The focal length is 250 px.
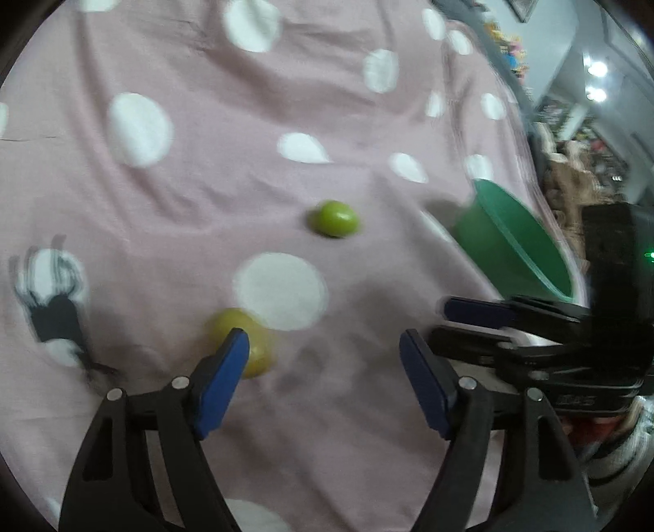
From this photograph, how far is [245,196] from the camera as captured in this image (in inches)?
8.28

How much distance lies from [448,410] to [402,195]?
0.246 meters

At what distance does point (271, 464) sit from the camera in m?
0.105

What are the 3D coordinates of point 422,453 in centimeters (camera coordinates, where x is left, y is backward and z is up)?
(-5.9, -11.7, -11.7)

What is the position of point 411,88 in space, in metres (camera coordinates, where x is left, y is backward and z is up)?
(-0.146, -0.334, 0.308)

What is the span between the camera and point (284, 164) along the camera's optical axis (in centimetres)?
23.5

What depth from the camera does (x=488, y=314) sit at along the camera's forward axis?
156mm

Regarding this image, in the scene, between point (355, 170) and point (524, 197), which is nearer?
point (355, 170)

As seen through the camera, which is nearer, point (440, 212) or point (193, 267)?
point (193, 267)

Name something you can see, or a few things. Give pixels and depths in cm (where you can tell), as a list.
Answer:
- green fruit (334,218): 22.5 cm
- yellow fruit (255,345)

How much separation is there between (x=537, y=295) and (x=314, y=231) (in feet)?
0.823

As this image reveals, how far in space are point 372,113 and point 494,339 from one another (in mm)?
344

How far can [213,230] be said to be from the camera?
19.8 cm

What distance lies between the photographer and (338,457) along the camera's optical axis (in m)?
0.114

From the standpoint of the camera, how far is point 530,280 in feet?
0.647

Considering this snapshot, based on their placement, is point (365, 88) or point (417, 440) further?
point (365, 88)

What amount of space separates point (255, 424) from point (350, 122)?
1.183 feet

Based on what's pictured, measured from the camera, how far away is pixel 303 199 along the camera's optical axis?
0.241m
